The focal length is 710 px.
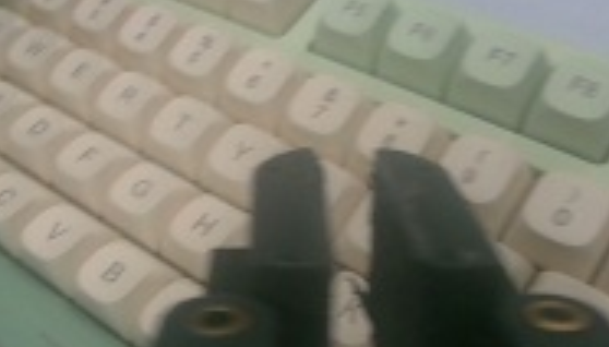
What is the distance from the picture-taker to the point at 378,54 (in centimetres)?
17.1

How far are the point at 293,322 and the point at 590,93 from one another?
0.10 metres

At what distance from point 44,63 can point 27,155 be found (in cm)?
3.1

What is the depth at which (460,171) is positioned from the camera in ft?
0.47

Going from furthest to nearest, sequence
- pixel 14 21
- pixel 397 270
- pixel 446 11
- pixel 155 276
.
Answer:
pixel 14 21, pixel 446 11, pixel 155 276, pixel 397 270

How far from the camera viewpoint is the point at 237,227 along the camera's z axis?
0.486 feet

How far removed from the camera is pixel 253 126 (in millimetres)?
169

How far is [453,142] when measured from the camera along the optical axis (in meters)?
0.15

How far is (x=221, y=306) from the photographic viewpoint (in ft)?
0.24

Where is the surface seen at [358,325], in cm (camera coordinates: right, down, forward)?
(1.0, 2.7, 12.7)

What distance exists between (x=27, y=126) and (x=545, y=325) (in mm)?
144

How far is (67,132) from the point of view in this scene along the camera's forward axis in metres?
0.17

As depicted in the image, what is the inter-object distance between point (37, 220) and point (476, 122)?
0.10 m

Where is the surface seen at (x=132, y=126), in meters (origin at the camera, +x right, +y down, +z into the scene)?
(-0.042, -0.011, 0.173)

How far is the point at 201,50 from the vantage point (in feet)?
0.58

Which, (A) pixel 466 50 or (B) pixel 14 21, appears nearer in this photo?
(A) pixel 466 50

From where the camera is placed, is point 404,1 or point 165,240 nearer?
point 165,240

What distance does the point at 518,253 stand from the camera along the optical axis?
13.5 cm

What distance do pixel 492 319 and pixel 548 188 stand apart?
6.9 centimetres

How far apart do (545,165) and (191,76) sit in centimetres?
8.5

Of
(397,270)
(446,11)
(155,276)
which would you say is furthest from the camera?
(446,11)

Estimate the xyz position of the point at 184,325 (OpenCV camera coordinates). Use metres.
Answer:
(-0.012, 0.016, 0.072)
